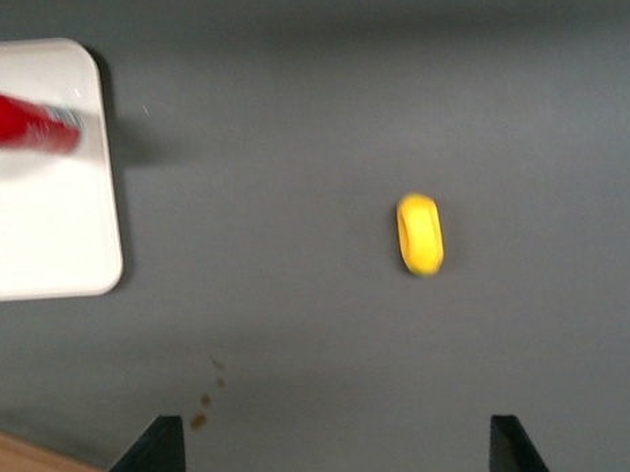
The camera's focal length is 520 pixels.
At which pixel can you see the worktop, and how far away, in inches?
(574, 85), 20.8 inches
